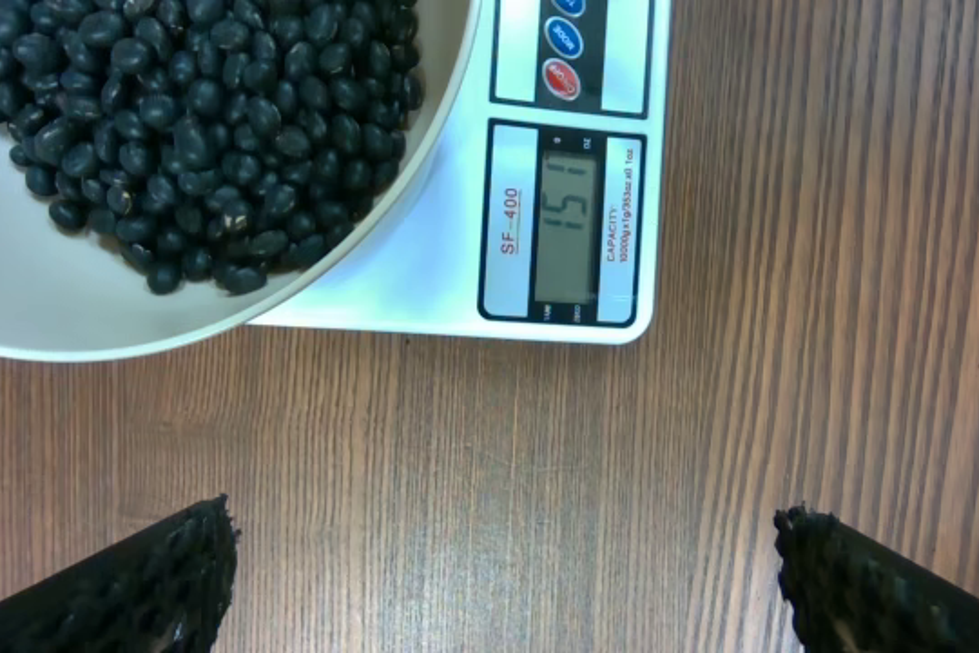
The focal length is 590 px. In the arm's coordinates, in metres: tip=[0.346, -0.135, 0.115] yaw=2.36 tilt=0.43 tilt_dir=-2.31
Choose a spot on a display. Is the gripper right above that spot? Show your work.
Display: at (566, 211)
Spot straight below the gripper: (524, 409)
Offset right in the image ~ 0.013 m
Offset up in the image ~ 0.071 m
Image right, in the arm's axes = (cos(yaw), sin(yaw)) = (cos(2.36), sin(2.36)) = (-0.710, 0.704)
Image up, in the arm's axes = (-sin(yaw), cos(yaw)) = (-0.704, -0.710)
Move = offset right * image right + offset up * image up = 0.013 * (-0.710, 0.704) + 0.071 * (-0.704, -0.710) = (-0.059, -0.041) m
Goal = tip + move = (0.346, -0.135) + (-0.059, -0.041) = (0.287, -0.176) m
Distance to move = sqrt((-0.059)**2 + (-0.041)**2) = 0.072 m
Lined up (within 0.02 m)? 0.072 >= 0.02, so no
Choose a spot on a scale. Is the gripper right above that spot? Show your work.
Scale: at (517, 254)
Spot straight below the gripper: (524, 409)
Offset right in the image ~ -0.003 m
Offset up in the image ~ 0.056 m
Image right, in the arm's axes = (cos(yaw), sin(yaw)) = (cos(2.36), sin(2.36)) = (-0.710, 0.704)
Image up, in the arm's axes = (-sin(yaw), cos(yaw)) = (-0.704, -0.710)
Move = offset right * image right + offset up * image up = -0.003 * (-0.710, 0.704) + 0.056 * (-0.704, -0.710) = (-0.037, -0.042) m
Goal = tip + move = (0.346, -0.135) + (-0.037, -0.042) = (0.309, -0.177) m
Distance to move = sqrt((-0.037)**2 + (-0.042)**2) = 0.056 m
Lined up (within 0.02 m)? 0.056 >= 0.02, so no
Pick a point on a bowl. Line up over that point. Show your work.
Bowl: at (46, 300)
Spot straight below the gripper: (524, 409)
Offset right in the image ~ -0.119 m
Offset up in the image ~ 0.038 m
Image right, in the arm's axes = (cos(yaw), sin(yaw)) = (cos(2.36), sin(2.36)) = (-0.710, 0.704)
Image up, in the arm's axes = (-sin(yaw), cos(yaw)) = (-0.704, -0.710)
Move = offset right * image right + offset up * image up = -0.119 * (-0.710, 0.704) + 0.038 * (-0.704, -0.710) = (0.058, -0.111) m
Goal = tip + move = (0.346, -0.135) + (0.058, -0.111) = (0.404, -0.246) m
Distance to move = sqrt(0.058**2 + (-0.111)**2) = 0.125 m
Already lined up (within 0.02 m)? 0.125 >= 0.02, so no
